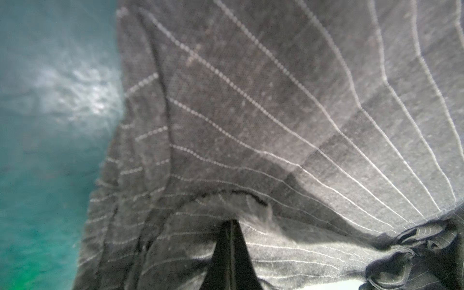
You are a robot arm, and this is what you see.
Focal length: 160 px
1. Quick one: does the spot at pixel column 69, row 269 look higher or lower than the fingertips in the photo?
lower
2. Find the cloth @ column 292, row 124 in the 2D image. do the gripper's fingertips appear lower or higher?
lower
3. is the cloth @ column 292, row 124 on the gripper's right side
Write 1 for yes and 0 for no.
1
